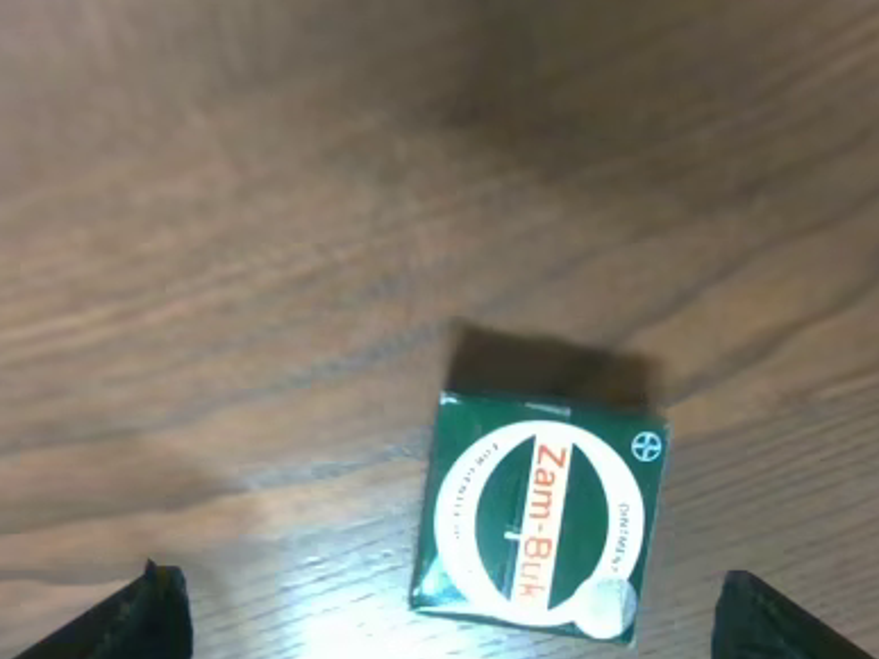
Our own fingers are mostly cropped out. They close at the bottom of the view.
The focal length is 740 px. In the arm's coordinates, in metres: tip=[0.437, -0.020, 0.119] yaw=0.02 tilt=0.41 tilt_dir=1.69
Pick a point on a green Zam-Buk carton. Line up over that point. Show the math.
Green Zam-Buk carton: at (541, 519)
Spot straight below the gripper: (468, 480)
Error right in the picture: about 0.020 m
Error up in the picture: about -0.010 m
Picture right, in the arm's axes = (cos(yaw), sin(yaw)) = (cos(0.02), sin(0.02)) = (1.000, 0.020)
Picture up, in the arm's axes = (-sin(yaw), cos(yaw)) = (-0.020, 1.000)
Move = error right * picture right + error up * picture up = 0.020 * (1.000, 0.020) + (-0.010) * (-0.020, 1.000) = (0.020, -0.010) m
Goal = tip + move = (0.437, -0.020) + (0.020, -0.010) = (0.457, -0.030) m
Length of the move = sqrt(0.020^2 + (-0.010)^2) = 0.022 m
Lined up before moving (within 0.02 m)? 0.022 >= 0.02, so no
